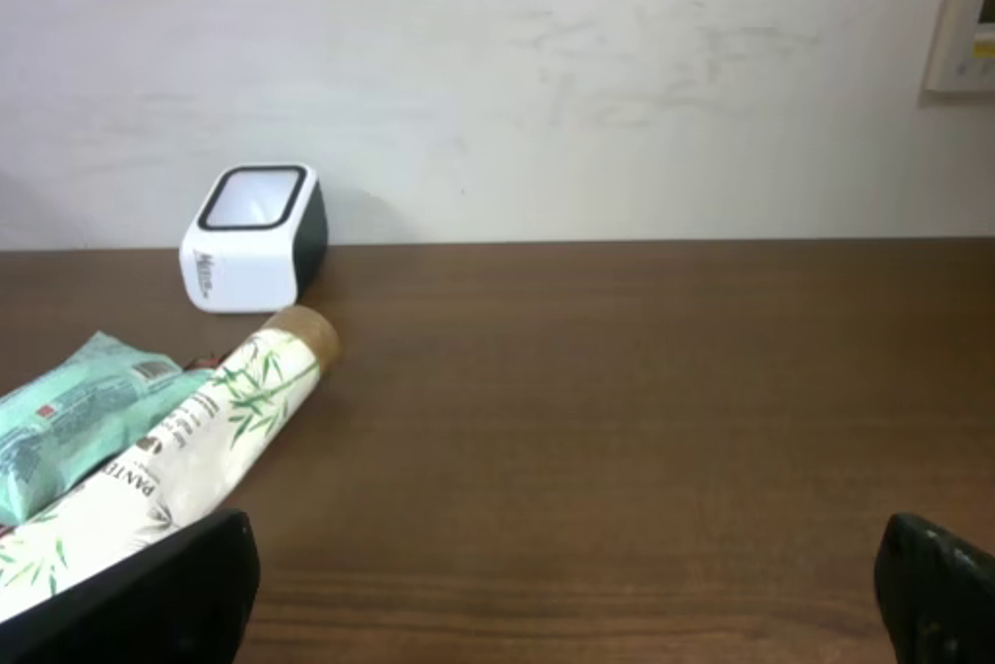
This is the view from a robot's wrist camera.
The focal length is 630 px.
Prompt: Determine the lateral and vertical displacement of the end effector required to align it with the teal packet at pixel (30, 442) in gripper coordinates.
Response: left by 9.6 inches, down by 4.0 inches

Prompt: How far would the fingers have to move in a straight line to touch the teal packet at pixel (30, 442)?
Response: 12.2 inches

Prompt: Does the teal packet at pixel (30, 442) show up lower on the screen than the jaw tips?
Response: no

